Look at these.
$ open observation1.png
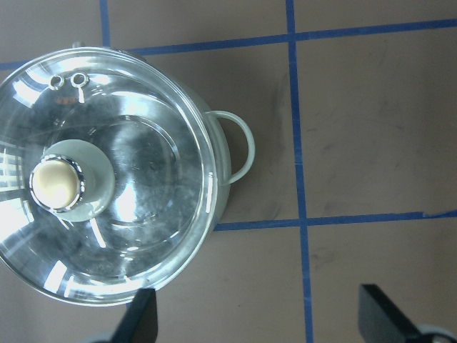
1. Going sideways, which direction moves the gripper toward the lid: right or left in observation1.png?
Left.
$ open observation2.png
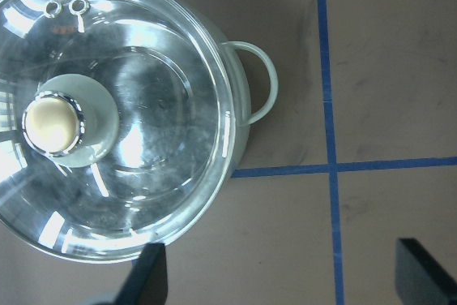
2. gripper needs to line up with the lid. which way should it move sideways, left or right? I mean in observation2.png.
Left.
